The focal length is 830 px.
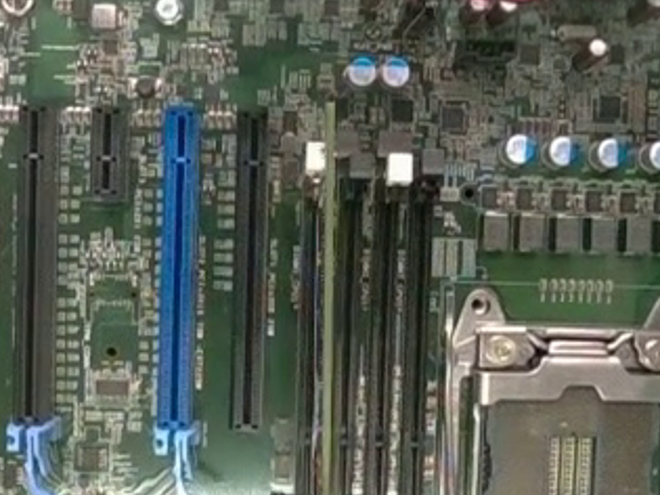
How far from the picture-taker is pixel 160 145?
237mm

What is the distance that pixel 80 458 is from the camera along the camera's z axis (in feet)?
0.777

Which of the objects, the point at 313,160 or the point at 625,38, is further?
the point at 625,38

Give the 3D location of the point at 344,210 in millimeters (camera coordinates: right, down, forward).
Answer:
(4, -10, 238)

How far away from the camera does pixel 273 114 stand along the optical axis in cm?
23.9

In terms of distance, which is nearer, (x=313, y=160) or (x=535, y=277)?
(x=313, y=160)

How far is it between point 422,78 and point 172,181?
0.078 metres

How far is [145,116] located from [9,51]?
0.143 feet

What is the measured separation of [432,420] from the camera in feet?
0.793

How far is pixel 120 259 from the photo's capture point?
23.7 cm

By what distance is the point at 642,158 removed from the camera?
244 mm

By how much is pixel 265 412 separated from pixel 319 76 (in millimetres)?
99

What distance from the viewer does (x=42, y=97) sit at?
0.235m

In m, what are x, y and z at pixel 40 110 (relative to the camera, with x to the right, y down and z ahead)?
(-0.080, -0.038, 0.226)

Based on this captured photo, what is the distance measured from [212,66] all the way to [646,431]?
0.165 metres

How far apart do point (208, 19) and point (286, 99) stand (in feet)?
0.105

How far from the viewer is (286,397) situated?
240 millimetres

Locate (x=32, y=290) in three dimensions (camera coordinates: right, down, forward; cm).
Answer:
(-8.5, 1.2, 23.1)

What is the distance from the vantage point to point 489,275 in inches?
9.59

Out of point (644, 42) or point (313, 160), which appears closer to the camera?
point (313, 160)

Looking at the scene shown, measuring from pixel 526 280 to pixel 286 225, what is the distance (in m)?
0.072
